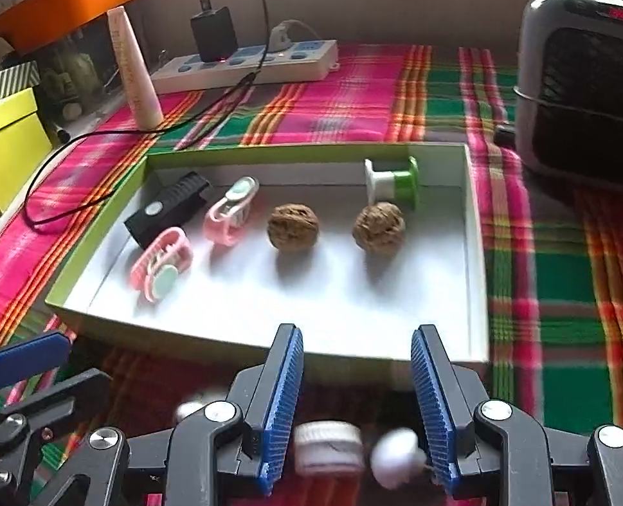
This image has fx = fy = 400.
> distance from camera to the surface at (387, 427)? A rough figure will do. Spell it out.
Six inches
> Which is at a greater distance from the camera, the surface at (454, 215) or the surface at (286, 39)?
The surface at (286, 39)
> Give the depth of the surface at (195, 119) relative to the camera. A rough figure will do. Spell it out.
Sixteen inches
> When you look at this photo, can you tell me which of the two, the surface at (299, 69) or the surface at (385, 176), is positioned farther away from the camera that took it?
The surface at (299, 69)
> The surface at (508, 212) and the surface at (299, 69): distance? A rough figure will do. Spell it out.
Eleven inches
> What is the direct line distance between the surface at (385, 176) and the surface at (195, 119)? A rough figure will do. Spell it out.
Ten inches
